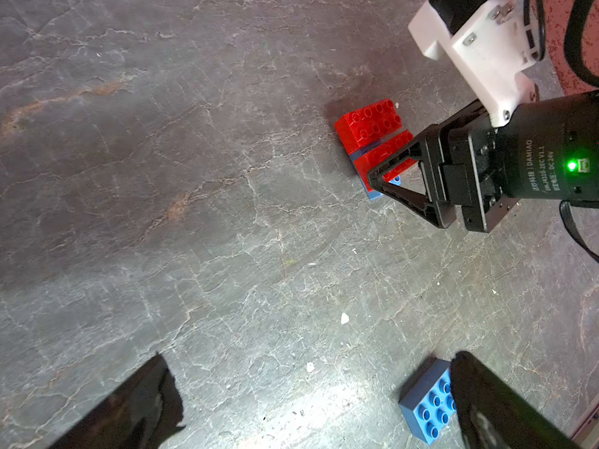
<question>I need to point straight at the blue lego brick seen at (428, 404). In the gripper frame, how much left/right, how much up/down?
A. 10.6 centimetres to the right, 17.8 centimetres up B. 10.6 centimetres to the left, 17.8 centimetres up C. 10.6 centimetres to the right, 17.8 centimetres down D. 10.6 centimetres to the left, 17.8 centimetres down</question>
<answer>C.</answer>
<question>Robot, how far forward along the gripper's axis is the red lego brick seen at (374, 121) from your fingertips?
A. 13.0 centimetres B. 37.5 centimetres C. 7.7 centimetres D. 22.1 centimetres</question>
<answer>D.</answer>
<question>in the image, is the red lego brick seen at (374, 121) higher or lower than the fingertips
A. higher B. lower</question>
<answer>A.</answer>
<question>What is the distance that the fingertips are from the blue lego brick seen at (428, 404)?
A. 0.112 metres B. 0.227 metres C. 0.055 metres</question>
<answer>B.</answer>
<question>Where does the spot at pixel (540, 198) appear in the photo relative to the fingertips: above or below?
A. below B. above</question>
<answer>B.</answer>
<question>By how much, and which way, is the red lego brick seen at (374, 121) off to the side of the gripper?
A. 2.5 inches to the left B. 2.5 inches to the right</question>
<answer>B.</answer>
